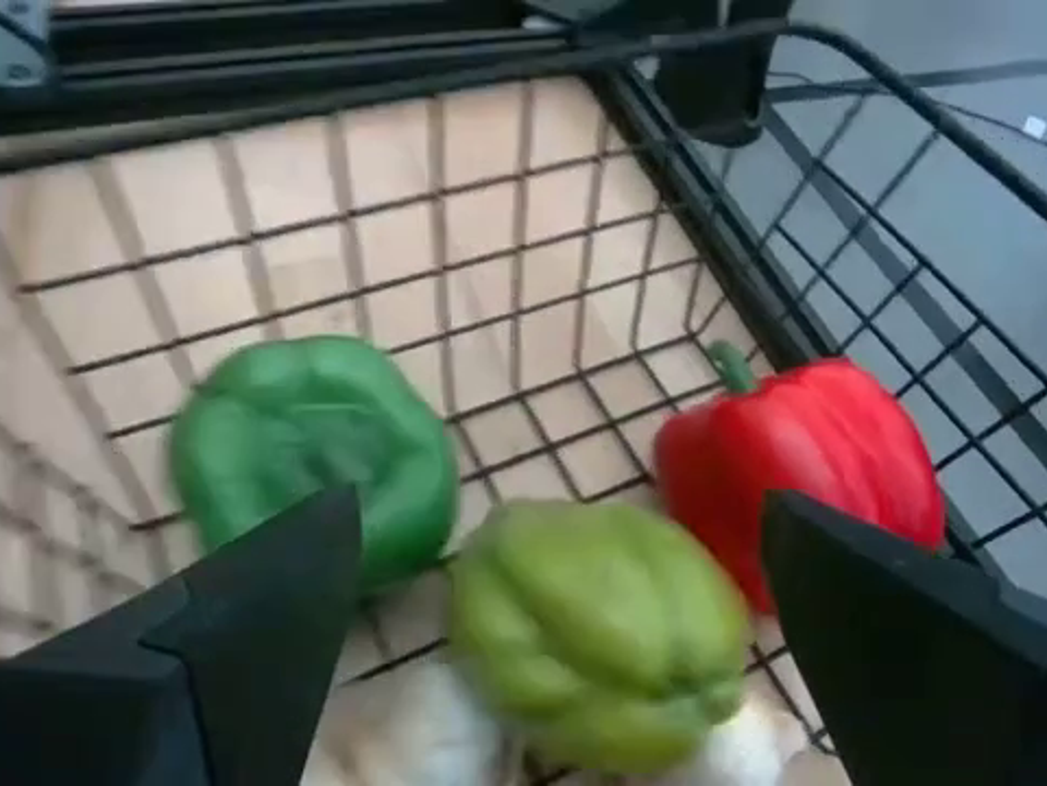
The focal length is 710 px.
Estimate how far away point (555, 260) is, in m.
0.33
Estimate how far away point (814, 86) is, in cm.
205.0
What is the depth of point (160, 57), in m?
0.35
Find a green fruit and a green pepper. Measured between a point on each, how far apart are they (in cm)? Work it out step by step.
Green fruit: at (598, 612), depth ≈ 15.4 cm
Green pepper: at (304, 422), depth ≈ 17.8 cm
Difference across the image ≈ 8.2 cm
Depth difference = 17.8 - 15.4 = 2.4 cm
Straight-line distance = sqrt(difference across the image^2 + depth difference^2) = sqrt(8.2^2 + 2.4^2) = 8.5 cm
